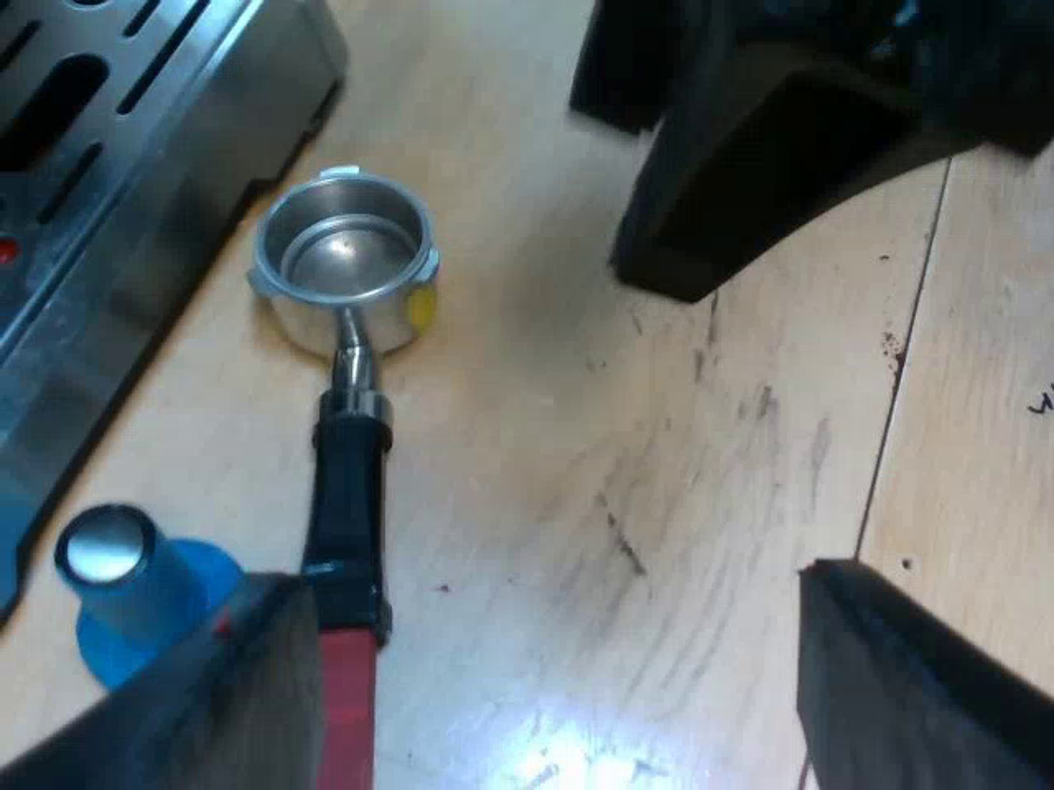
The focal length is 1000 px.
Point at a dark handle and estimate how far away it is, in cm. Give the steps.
Pixel: (353, 443)
Endpoints: (310, 520), (383, 521)
Apparent size = √((383 − 310)² + (521 − 520)²) = 73 px
Actual size ≈ 2.2 cm
Depth = focal length × actual size ÷ apparent size = 1000 × 2.2 ÷ 73 = 30.1 cm
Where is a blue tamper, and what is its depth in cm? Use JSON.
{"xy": [149, 588], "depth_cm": 25.3}
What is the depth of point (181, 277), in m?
0.343
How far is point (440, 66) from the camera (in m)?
0.429
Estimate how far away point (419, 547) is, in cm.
32.6
